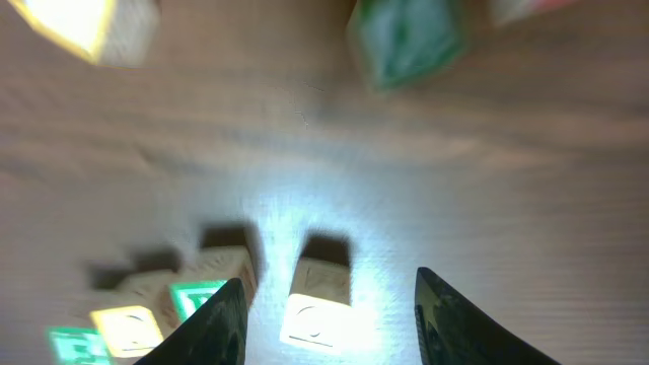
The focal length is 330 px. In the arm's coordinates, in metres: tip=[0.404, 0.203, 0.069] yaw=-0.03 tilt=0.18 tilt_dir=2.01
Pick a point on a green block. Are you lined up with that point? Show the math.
Green block: at (77, 344)
Where the gripper would land: (334, 209)
Gap right in the image ≈ -0.133 m
Gap up in the image ≈ -0.070 m
Image right, in the arm's axes = (cos(yaw), sin(yaw)) = (cos(-0.03), sin(-0.03)) = (1.000, -0.030)
Image up, in the arm's axes = (-sin(yaw), cos(yaw)) = (0.030, 1.000)
Move = gap right × image right + gap up × image up = -0.133 × (1.000, -0.030) + (-0.070) × (0.030, 1.000) = (-0.135, -0.066) m
New position = tip + move = (0.404, 0.203) + (-0.135, -0.066) = (0.269, 0.137) m
Distance to move = √((-0.135)² + (-0.066)²) = 0.150 m
Lined up (within 0.02 m)? 0.150 ≥ 0.02, so no
